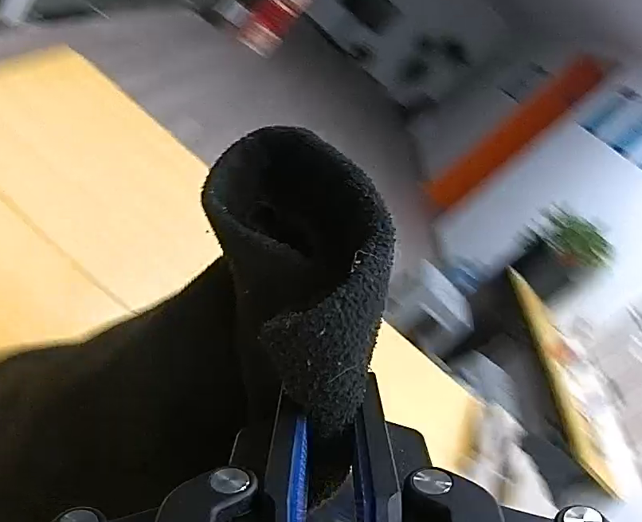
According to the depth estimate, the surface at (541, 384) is 1.97 meters from the camera.
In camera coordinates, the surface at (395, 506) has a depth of 0.07 meters.
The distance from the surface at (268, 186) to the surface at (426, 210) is 4.48 meters.
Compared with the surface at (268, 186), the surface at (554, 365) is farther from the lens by 1.69 meters.
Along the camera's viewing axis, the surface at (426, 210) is 4.45 meters out.
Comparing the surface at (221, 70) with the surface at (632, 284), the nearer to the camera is the surface at (632, 284).
